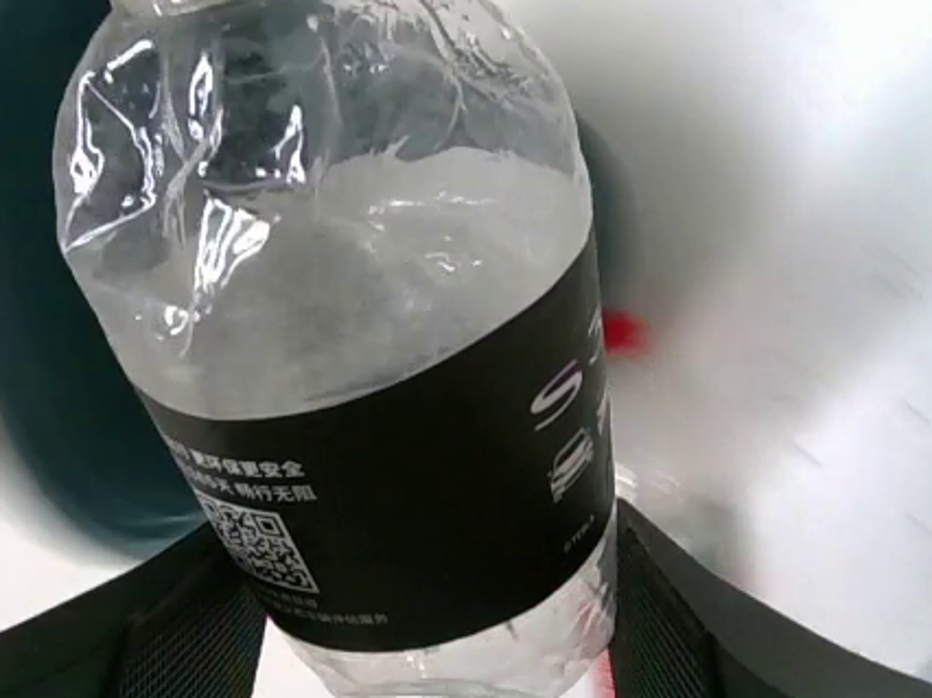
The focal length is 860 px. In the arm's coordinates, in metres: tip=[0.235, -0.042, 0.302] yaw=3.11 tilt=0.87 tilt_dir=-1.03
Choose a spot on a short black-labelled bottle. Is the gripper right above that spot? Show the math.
Short black-labelled bottle: pixel (327, 200)
Going straight down, the gripper lands at: (811, 348)
Error right in the picture ≈ 0.014 m (measured parallel to the ground, though from here the point appears left of the landing spot)
Error up in the picture ≈ 0.049 m
Picture right, in the arm's axes = (cos(yaw), sin(yaw)) = (cos(3.11), sin(3.11)) = (-1.000, 0.032)
Picture up, in the arm's axes = (-sin(yaw), cos(yaw)) = (-0.032, -1.000)
Move = error right × picture right + error up × picture up = 0.014 × (-1.000, 0.032) + 0.049 × (-0.032, -1.000) = (-0.016, -0.049) m
Target = tip + move = (0.235, -0.042) + (-0.016, -0.049) = (0.219, -0.091) m
Length of the move = √((-0.016)² + (-0.049)²) = 0.052 m
Lined up (within 0.02 m)? 0.052 ≥ 0.02, so no
